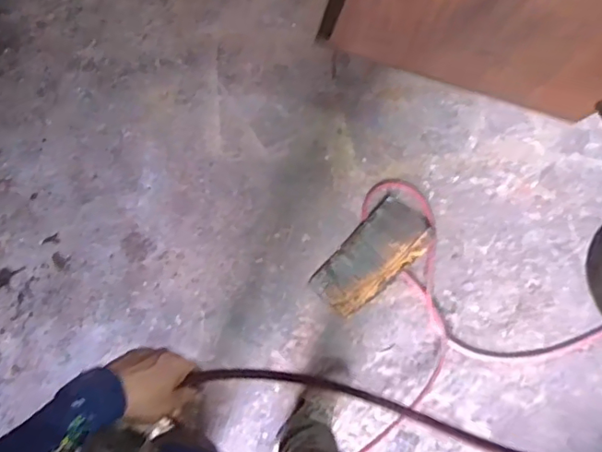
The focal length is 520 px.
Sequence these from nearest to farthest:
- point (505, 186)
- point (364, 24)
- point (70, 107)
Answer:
point (364, 24), point (70, 107), point (505, 186)

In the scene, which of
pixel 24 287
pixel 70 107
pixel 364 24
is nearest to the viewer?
pixel 364 24

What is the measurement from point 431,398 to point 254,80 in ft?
3.448

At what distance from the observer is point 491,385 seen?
5.172 feet

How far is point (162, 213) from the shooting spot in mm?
1492

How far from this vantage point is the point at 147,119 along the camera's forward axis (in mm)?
1553

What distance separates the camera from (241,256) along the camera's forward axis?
1532 millimetres

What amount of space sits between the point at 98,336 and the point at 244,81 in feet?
2.924

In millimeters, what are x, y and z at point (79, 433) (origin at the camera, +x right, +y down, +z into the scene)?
(-218, 204, 493)

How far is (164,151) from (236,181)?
23.8cm

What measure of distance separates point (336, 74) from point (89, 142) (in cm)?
83.6

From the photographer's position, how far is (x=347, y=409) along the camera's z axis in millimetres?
1489

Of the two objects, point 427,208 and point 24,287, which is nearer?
point 24,287

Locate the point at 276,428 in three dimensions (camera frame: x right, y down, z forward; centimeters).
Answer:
(-7.6, 53.6, 142.4)

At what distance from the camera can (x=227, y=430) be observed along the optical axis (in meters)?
1.401

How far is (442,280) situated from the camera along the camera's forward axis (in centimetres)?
161.7

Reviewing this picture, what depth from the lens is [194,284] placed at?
1.474 meters

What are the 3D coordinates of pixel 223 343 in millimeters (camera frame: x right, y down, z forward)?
(-224, 329, 1463)

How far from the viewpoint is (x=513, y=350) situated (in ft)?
5.343

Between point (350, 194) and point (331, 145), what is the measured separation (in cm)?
16.3

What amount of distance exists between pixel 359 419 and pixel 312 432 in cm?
25.8

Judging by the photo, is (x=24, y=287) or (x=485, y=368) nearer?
(x=24, y=287)

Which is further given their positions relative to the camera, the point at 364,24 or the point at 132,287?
the point at 132,287
